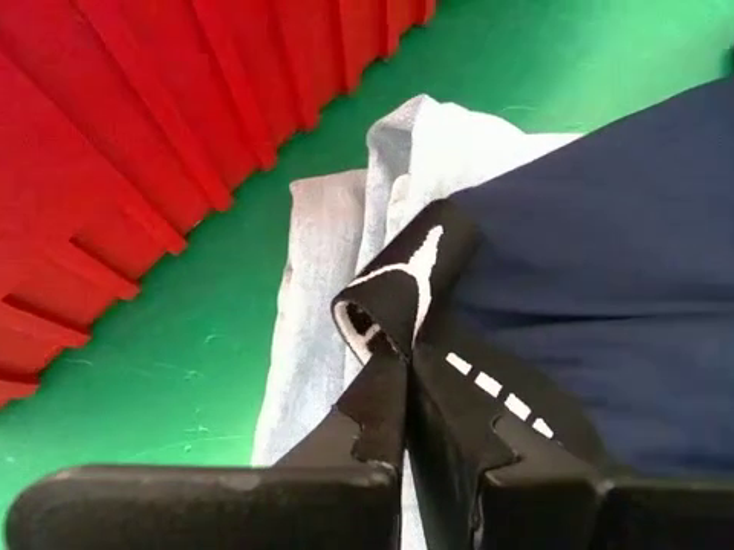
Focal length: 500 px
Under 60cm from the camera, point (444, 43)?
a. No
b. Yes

b

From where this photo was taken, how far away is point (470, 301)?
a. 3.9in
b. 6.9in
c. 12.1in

b

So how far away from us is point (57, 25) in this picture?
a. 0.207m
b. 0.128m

b

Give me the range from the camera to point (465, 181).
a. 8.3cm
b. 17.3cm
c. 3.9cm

b

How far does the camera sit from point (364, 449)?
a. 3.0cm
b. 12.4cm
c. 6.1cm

c

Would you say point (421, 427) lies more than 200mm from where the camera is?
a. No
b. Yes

a

